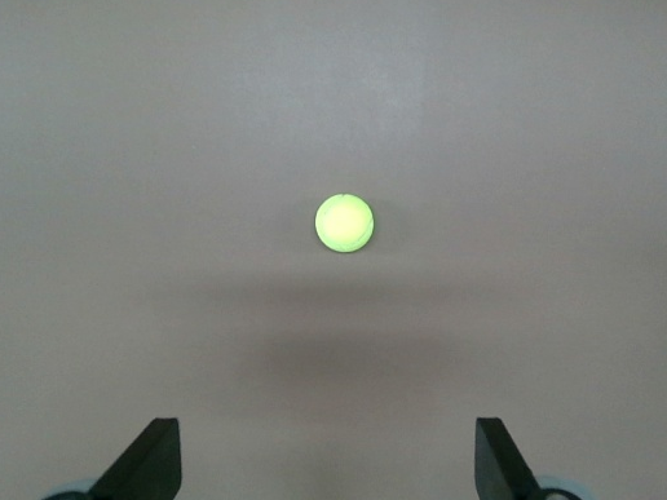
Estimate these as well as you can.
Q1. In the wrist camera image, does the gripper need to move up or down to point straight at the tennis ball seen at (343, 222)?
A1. up

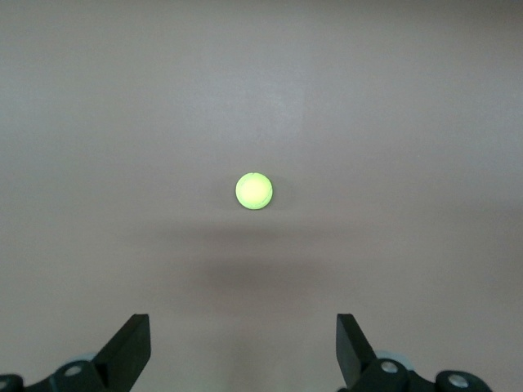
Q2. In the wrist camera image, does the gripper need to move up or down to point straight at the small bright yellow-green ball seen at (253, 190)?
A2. up

